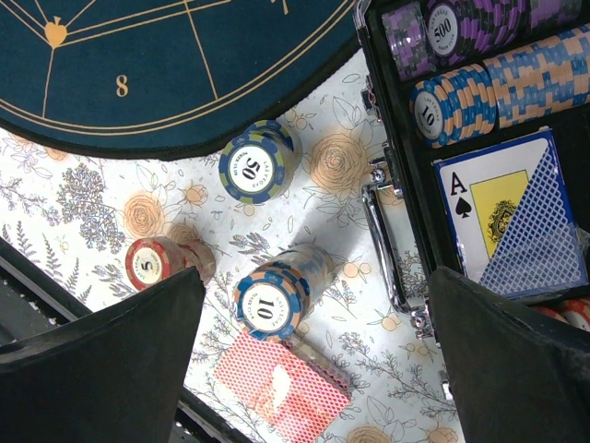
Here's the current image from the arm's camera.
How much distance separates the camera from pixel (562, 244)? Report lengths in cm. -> Roughly 21.6 cm
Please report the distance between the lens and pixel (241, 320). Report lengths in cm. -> Roughly 22.7 cm
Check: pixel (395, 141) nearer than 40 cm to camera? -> Yes
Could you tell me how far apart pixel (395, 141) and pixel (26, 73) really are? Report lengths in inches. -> Roughly 12.8 in
